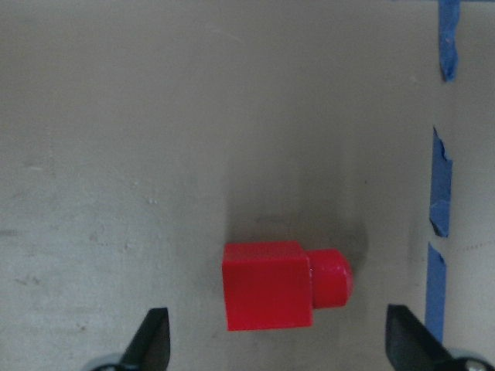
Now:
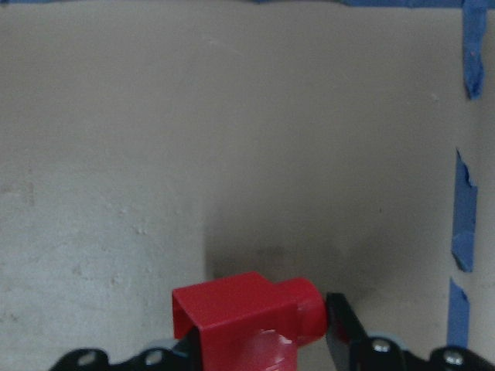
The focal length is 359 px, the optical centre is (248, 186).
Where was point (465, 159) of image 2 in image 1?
[441, 135]
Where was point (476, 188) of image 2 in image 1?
[451, 161]
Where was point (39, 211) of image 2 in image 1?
[59, 183]
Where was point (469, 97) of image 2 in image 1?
[445, 80]
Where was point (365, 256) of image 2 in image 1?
[352, 223]
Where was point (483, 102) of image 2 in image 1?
[457, 84]
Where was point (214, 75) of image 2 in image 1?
[217, 60]
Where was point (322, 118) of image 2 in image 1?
[313, 99]
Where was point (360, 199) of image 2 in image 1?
[348, 171]
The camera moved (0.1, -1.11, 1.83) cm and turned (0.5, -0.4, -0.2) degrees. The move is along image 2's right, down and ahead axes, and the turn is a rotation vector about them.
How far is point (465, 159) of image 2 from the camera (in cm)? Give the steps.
Match in image 1: (441, 135)
Lens distortion: small
Corrected for the turn = (441, 135) rotated by (-0.5, 0.4, 0.2) degrees = (444, 139)
Disparity in x = 444 - 465 = -21 px
Pixels from centre = 444 - 248 = 196 px
Depth = (focal length × move right - pixels from centre × move ahead) / disparity = (359 × 0.1 - 196 × 1.83) / (-21) = (35.9 - 358.68) / (-21) = -322.78 / (-21) = 15.4 cm
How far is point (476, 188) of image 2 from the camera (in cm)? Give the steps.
Match in image 1: (451, 161)
Lens distortion: small
Corrected for the turn = (451, 161) rotated by (-0.5, 0.4, 0.2) degrees = (454, 165)
Disparity in y = 165 - 188 = -23 px
Pixels from centre = 165 - 186 = -21 px
Depth = (focal length × move down - pixels from centre × move ahead) / disparity = (359 × (-1.11) - (-21) × 1.83) / (-23) = (-398.49 - (-38.43)) / (-23) = -360.06 / (-23) = 15.7 cm
